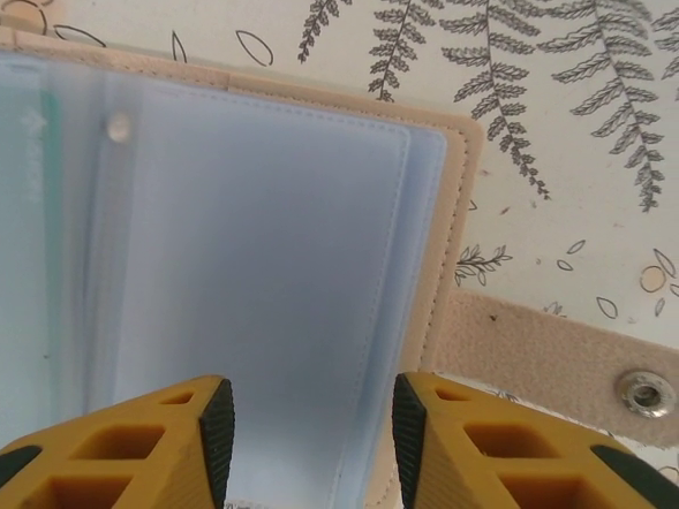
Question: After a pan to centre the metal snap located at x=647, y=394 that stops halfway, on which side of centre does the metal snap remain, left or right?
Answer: Right

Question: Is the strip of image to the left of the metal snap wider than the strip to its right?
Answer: Yes

